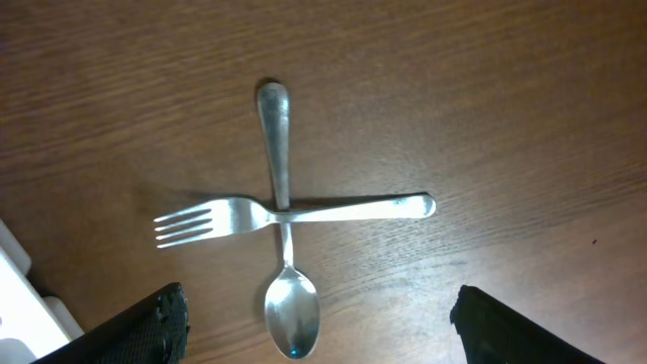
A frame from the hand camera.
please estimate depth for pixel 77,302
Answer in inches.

I'd estimate 8.2 in.

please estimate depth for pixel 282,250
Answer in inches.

I'd estimate 9.1 in.

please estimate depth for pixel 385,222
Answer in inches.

I'd estimate 9.6 in.

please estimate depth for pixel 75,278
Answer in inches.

I'd estimate 8.0 in.

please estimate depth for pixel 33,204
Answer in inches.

I'd estimate 7.2 in.

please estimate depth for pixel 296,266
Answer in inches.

I'd estimate 9.4 in.

